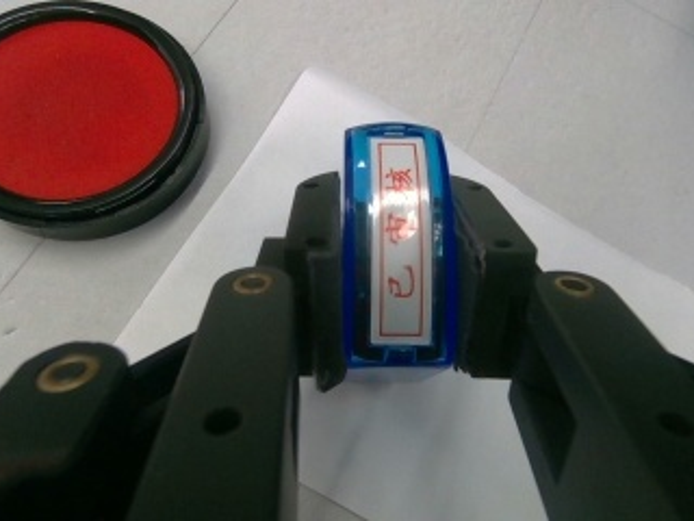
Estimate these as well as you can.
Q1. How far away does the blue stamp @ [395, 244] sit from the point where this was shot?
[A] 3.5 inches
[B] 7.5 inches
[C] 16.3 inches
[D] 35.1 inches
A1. A

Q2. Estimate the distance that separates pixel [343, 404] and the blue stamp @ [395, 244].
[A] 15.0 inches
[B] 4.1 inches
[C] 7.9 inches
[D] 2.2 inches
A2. D

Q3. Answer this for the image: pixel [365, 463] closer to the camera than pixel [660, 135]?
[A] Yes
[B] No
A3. A

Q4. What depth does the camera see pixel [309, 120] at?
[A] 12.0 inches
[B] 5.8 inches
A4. B

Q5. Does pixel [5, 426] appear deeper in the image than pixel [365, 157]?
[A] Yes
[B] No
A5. B

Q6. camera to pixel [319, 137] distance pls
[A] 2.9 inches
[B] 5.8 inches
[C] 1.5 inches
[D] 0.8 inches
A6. B

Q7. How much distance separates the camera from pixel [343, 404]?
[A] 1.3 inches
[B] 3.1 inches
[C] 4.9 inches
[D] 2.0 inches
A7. C

